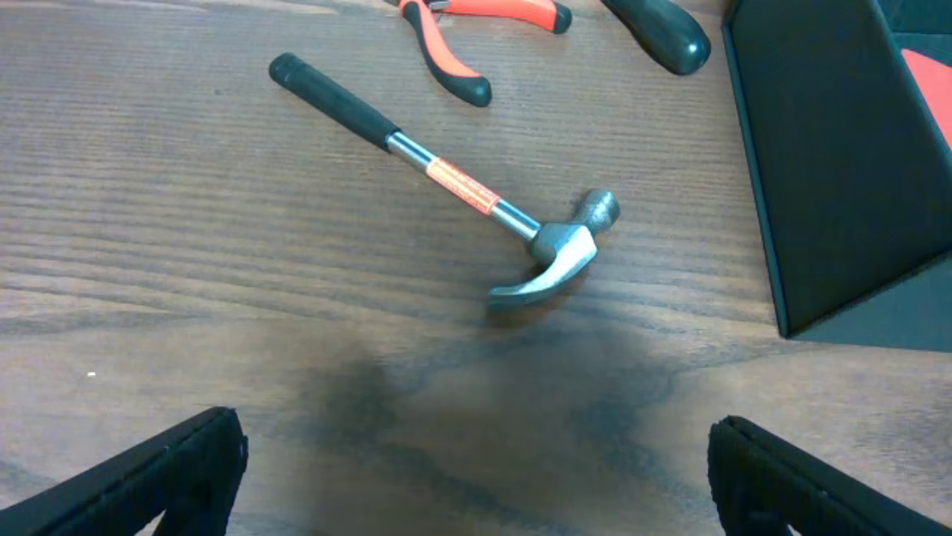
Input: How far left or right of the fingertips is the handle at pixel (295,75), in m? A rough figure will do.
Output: left: 0.09
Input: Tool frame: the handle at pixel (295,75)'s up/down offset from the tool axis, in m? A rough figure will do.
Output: up: 0.05
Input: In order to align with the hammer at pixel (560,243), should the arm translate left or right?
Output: right
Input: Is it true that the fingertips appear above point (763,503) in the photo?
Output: yes
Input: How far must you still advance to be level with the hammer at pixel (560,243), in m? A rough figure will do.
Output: 0.10
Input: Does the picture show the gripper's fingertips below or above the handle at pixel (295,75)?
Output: below
